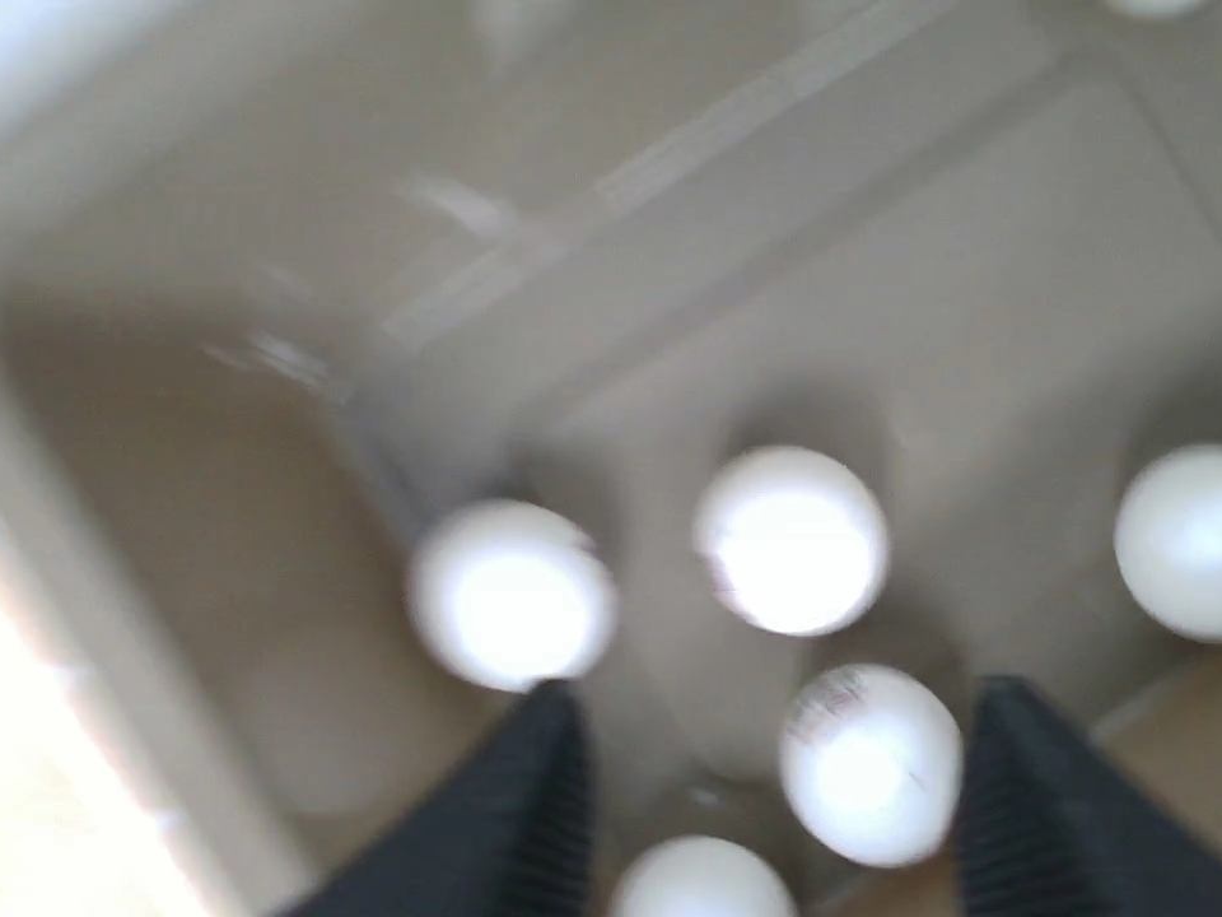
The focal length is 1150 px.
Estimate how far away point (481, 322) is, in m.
0.278
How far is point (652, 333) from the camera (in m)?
0.286
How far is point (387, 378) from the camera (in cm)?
27.5
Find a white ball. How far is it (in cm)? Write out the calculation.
Location: (1212, 530)
Endpoints: (1214, 446), (1214, 641)
Span in the image = 641 - 446 = 195 px
Real span: about 4.6 cm
Distance = focal length * real span / span in the image = 1150 * 4.6 / 195 = 27.1 cm
